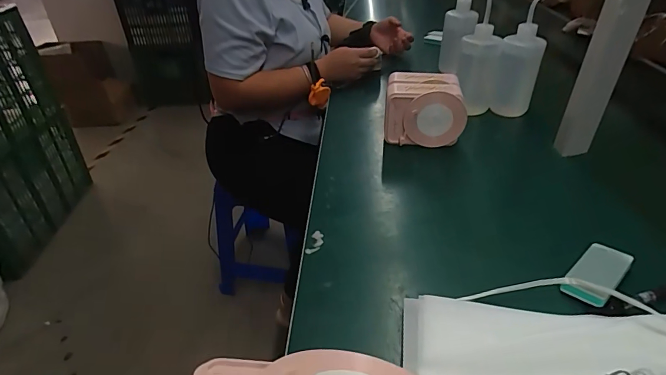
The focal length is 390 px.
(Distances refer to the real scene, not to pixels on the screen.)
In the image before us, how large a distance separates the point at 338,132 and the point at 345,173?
14.1 centimetres

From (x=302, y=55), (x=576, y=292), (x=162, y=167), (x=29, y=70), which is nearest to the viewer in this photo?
(x=576, y=292)

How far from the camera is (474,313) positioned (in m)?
0.393

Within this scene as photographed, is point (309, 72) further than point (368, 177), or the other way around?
point (309, 72)

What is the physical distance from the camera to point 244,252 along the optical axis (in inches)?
52.33

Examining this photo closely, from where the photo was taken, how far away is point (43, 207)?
4.877 ft

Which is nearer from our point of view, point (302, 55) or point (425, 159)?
point (425, 159)

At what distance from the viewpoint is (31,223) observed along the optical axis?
1.417 metres

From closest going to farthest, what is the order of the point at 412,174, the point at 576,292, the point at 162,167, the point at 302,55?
the point at 576,292
the point at 412,174
the point at 302,55
the point at 162,167

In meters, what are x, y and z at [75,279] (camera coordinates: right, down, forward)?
(-0.914, 0.328, 1.395)

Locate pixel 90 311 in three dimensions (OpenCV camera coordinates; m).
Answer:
(-0.797, 0.407, 1.291)

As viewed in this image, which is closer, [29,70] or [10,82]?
[10,82]

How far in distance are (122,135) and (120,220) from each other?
574 millimetres

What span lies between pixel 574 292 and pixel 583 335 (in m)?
0.060

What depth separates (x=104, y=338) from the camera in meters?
1.231

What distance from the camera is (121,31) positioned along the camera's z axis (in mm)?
2293

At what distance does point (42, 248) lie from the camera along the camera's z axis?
1445mm

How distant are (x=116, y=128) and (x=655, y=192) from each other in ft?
7.885

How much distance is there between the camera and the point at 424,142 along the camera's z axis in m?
0.678

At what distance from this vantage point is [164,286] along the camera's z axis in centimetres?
137.9

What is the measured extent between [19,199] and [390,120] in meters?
1.392

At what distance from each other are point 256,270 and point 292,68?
66.2 cm

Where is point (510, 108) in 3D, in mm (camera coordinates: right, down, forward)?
(347, -155, 764)
